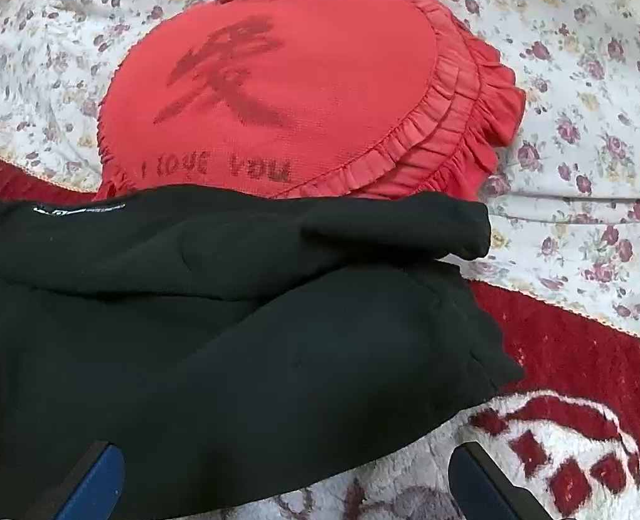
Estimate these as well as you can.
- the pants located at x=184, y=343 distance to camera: 0.191 m
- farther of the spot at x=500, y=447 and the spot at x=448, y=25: The spot at x=448, y=25
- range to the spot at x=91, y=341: 0.187 m
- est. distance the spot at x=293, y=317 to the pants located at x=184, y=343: 0.059 m
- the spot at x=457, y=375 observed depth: 0.173 m
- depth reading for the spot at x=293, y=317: 0.198 m
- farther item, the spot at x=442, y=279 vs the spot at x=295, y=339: The spot at x=442, y=279
